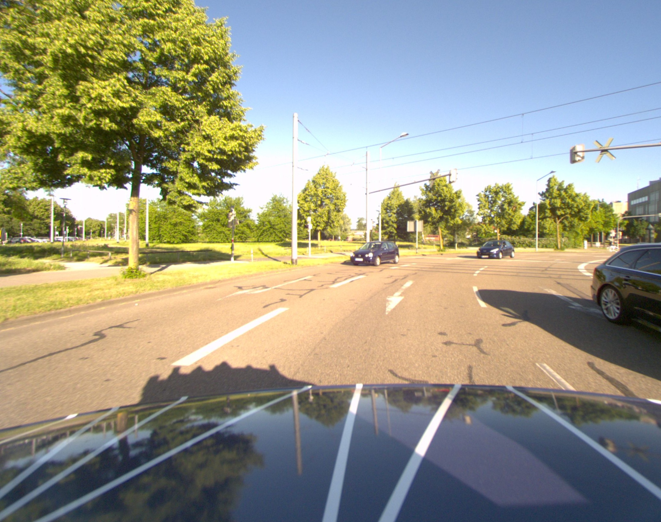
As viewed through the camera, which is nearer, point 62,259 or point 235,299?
point 235,299

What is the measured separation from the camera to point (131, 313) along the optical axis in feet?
24.3

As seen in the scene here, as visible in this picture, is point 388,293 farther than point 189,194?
No

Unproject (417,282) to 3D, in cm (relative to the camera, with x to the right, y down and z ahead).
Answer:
(335, 80, 1079)

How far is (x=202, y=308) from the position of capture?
7.70 m

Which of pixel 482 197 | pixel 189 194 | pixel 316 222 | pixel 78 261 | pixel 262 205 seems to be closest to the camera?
pixel 189 194

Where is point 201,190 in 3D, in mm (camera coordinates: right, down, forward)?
(-4908, -2779, 11720)

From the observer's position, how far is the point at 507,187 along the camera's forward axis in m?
34.7

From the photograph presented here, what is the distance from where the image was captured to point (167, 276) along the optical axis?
13147mm

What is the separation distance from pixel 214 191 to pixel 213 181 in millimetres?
1855

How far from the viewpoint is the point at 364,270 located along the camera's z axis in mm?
14770

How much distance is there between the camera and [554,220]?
37213 mm

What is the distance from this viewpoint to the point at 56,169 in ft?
31.5

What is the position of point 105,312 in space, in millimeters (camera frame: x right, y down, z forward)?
(-5204, 1184, 7541)

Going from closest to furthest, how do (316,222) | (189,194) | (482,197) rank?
1. (189,194)
2. (316,222)
3. (482,197)

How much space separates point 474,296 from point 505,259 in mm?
16284

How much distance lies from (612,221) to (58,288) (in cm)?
7546

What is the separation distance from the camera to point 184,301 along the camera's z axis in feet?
28.5

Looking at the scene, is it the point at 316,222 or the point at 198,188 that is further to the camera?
the point at 316,222

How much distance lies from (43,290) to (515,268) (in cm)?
1919

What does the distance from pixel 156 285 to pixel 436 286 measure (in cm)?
935

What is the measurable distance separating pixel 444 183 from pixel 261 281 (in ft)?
90.9

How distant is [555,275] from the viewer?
11683mm
